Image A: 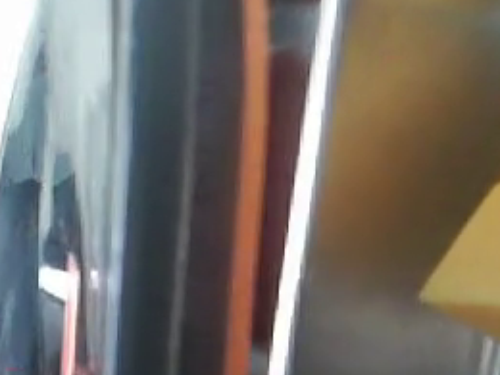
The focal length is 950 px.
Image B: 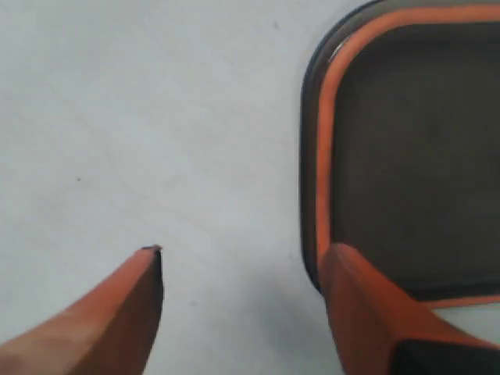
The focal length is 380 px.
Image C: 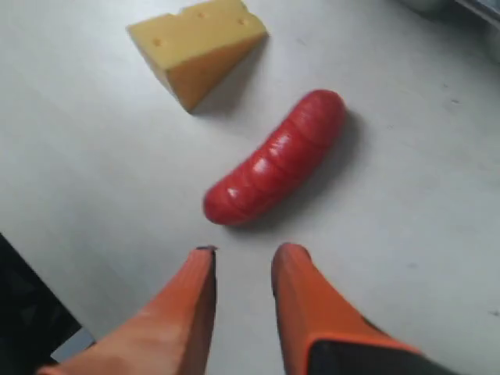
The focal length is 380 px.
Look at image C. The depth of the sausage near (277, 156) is 19 cm.
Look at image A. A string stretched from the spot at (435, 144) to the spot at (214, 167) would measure 12 cm.
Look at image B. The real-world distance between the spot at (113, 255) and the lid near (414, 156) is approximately 15 cm.
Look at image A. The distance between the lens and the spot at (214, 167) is 8 cm.
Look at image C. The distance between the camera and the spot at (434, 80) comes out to 19 cm.
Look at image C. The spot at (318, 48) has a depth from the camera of 21 cm.
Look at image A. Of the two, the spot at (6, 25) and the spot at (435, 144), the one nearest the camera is the spot at (435, 144).
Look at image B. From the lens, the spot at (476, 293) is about 20 cm away.
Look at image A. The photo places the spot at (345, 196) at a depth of 18 cm.
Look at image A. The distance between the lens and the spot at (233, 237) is 8 cm.
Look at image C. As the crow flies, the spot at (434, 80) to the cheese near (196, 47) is 12 cm.
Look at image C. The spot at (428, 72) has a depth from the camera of 19 cm.
